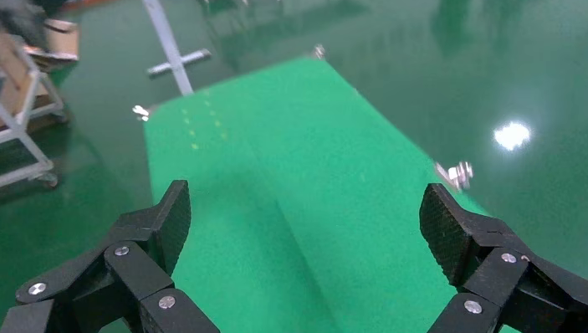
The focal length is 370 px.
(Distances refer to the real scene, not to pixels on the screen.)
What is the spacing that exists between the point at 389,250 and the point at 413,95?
1.600 metres

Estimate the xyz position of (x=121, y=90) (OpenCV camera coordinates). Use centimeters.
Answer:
(-121.6, -53.4, 254.2)

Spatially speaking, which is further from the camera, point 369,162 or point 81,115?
point 81,115

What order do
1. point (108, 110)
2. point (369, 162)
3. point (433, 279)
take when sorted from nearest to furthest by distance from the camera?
point (433, 279) < point (369, 162) < point (108, 110)

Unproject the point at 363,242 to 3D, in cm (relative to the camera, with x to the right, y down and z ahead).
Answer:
(13.0, 14.3, 68.9)

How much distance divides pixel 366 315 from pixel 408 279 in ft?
0.303

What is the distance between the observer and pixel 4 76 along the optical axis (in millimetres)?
1781

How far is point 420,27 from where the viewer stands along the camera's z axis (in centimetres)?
259.6

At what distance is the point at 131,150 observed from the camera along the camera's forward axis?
78.55 inches

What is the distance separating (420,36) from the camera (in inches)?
98.94

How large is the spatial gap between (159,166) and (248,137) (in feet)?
0.830

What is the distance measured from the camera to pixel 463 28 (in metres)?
2.458

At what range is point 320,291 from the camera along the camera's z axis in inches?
25.11

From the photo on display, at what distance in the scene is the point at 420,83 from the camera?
7.042 ft

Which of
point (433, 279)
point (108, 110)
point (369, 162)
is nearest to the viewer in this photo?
point (433, 279)

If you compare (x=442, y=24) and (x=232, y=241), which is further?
(x=442, y=24)

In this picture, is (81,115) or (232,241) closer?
(232,241)

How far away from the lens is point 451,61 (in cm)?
223.3

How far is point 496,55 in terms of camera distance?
2.182 meters

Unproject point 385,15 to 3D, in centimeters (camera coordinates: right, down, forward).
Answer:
(69.9, -116.2, 283.2)

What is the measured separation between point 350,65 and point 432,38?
0.582 metres

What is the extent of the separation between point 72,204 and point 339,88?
1466mm

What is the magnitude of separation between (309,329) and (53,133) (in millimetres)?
2381
